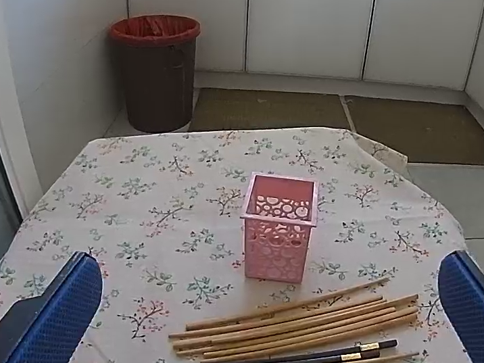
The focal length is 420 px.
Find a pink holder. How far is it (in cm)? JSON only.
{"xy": [278, 228], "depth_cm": 42.3}
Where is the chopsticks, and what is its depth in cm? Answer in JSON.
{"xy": [300, 332], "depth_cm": 40.2}
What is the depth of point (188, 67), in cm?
116.8
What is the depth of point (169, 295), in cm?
43.6
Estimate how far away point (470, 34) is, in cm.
131.5
